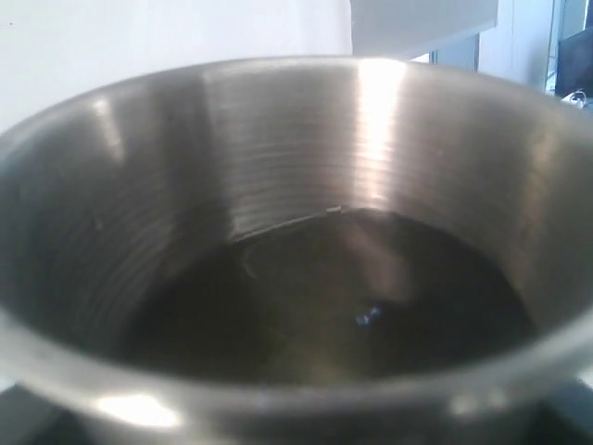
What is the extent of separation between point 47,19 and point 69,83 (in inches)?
1.95

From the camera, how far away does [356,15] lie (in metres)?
0.74

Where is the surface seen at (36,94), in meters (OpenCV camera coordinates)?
(-0.203, -0.084, 0.361)

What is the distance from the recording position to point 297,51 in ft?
1.98

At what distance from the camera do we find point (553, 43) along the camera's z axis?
2898mm

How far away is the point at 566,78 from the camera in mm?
3077

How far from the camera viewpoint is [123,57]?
0.41 meters

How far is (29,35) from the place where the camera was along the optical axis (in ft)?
1.15

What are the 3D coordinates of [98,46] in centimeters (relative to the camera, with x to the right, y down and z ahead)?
(-16.8, -13.3, 39.5)

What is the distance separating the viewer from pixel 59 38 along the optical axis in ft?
1.21

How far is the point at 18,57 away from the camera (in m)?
0.35

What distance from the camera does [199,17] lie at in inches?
18.55

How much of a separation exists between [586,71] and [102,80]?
346.0 centimetres

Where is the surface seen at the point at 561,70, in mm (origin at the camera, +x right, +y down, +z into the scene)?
(1772, -872, 3071)

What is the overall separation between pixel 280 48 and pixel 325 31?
10.4 centimetres
